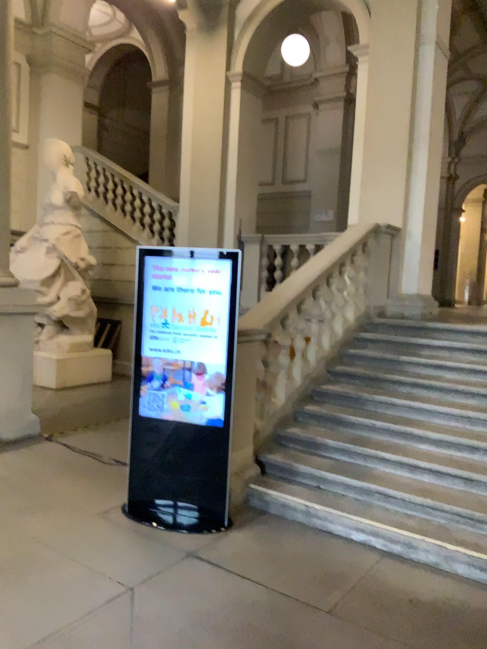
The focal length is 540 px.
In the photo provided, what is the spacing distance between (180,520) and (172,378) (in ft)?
3.03

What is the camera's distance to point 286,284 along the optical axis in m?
4.70

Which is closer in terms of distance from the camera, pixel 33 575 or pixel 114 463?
pixel 33 575

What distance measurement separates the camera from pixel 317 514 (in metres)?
3.61

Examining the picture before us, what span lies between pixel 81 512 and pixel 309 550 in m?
1.54

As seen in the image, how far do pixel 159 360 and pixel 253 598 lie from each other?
1.60 meters

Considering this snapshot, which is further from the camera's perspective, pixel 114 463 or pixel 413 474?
pixel 114 463

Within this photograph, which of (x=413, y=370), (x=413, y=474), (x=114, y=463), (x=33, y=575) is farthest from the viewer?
(x=413, y=370)

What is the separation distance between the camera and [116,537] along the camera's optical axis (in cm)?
334

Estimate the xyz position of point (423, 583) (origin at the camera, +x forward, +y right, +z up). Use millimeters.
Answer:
(3000, 989, -1439)

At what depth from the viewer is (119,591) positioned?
9.07 feet

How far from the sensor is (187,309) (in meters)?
3.61

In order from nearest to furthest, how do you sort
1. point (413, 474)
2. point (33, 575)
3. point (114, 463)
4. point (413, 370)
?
1. point (33, 575)
2. point (413, 474)
3. point (114, 463)
4. point (413, 370)

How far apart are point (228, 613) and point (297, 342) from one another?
253 centimetres

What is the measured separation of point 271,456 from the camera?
14.0 ft

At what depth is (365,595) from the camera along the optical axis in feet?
9.37

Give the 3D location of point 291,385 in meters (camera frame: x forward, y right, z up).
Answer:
(4.74, 0.41, -0.55)

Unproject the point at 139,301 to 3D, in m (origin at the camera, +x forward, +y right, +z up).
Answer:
(3.69, -0.71, 0.14)

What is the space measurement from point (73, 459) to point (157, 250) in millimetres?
2098

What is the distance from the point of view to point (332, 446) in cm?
426

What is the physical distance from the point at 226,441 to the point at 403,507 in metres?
1.24

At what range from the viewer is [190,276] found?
3.60m

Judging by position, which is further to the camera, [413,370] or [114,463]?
[413,370]
